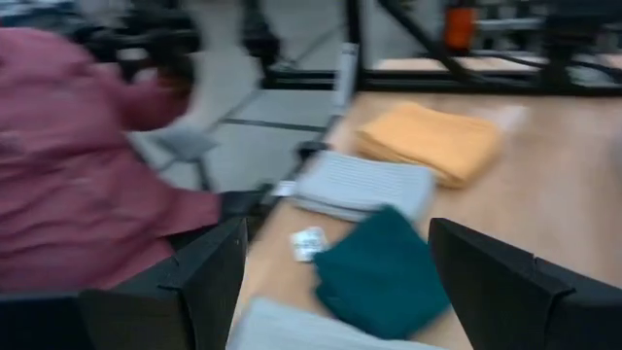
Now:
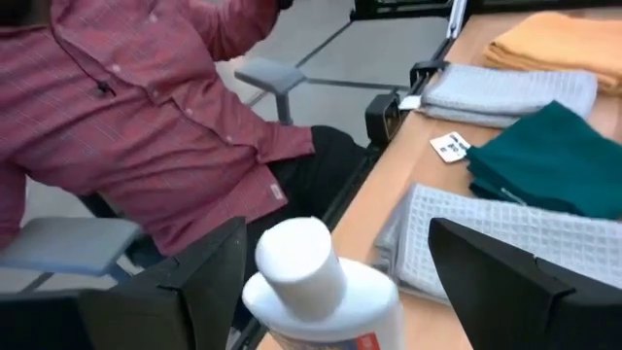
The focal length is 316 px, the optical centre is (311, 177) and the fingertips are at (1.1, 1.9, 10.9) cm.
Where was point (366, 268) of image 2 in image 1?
out of view
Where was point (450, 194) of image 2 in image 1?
[285, 310]
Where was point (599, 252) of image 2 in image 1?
out of view
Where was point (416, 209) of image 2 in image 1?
[251, 329]
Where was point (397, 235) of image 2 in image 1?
out of view
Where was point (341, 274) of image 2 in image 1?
out of view
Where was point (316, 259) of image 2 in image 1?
out of view
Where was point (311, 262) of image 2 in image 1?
out of view
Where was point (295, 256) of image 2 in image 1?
out of view
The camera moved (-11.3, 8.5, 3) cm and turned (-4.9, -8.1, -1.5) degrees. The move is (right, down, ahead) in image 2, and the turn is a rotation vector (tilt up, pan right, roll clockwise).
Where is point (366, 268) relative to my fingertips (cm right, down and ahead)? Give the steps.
Match in image 1: out of view, so can't triangulate
Depth by eye: about 12.2 cm
Right of the camera = (x - centre x) * depth / focal length = (366 - 311) * 12.2 / 316 = 2.1 cm
Down from the camera = (y - centre y) * depth / focal length = (268 - 177) * 12.2 / 316 = 3.5 cm
From the fingertips = (right, down, depth) - fingertips = (2.1, 3.5, 12.2) - (1.1, 1.9, 10.9) = (1.0, 1.6, 1.3) cm
Between the fingers? no
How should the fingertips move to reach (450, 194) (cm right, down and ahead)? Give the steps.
Match in image 1: (285, 310)
Lens distortion: small
Without the rotation = (285, 310) rotated by (4.9, 8.1, 1.5) degrees = (327, 279)
Parallax in x = 327 - 450 = -123 px
Pixels from centre = 327 - 311 = 16 px
Depth = (focal length * move right - pixels from centre * move ahead) / parallax = (316 * (-11.3) - 16 * 3) / (-123) = (-3570.8 - 48) / (-123) = -3618.8 / (-123) = 29.4 cm
Right of the camera = (x - centre x) * depth / focal length = (450 - 311) * 29.4 / 316 = 12.9 cm
Down from the camera = (y - centre y) * depth / focal length = (194 - 177) * 29.4 / 316 = 1.6 cm
From the fingertips = (right, down, depth) - fingertips = (12.9, 1.6, 29.4) - (1.1, 1.9, 10.9) = (11.8, -0.3, 18.5) cm
Between the fingers? no
